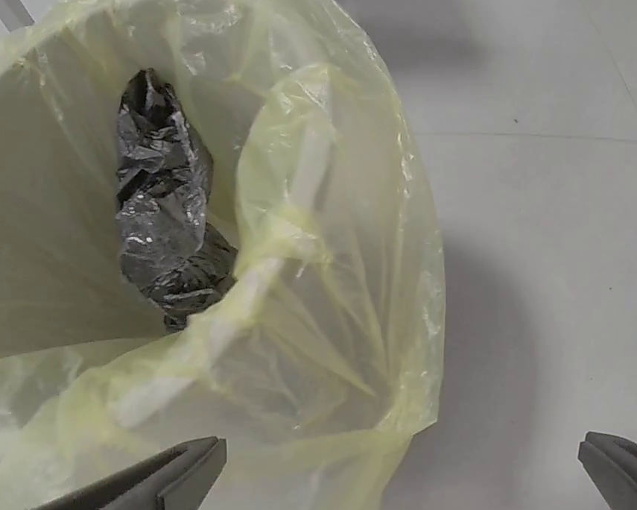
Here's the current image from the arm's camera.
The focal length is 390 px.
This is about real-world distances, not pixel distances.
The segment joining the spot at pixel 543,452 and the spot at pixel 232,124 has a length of 33.8 centimetres.
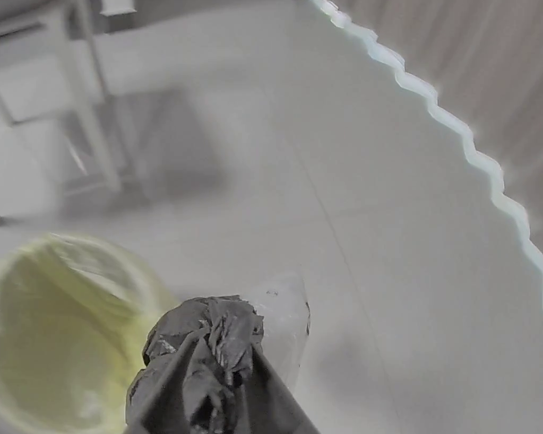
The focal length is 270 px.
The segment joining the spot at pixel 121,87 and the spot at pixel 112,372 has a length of 82.6 centimetres.
